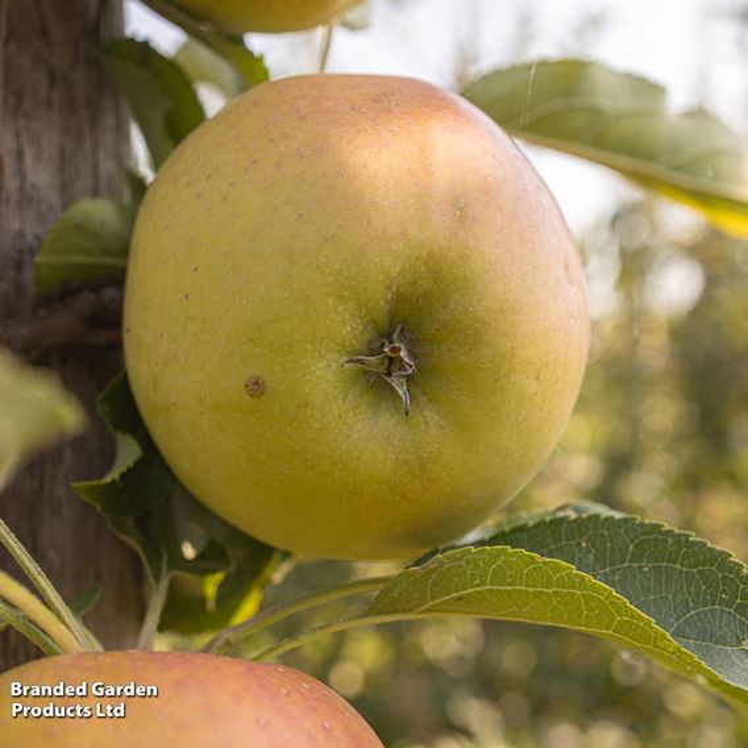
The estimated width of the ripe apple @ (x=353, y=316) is 75 mm.
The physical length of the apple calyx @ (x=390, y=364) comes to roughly 13 mm.
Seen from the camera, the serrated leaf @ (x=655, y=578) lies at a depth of 278 mm.
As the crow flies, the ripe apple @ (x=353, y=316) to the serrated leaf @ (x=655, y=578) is 70 mm.
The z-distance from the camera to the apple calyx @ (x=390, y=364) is 265 mm.
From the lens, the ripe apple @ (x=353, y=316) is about 260 mm away.
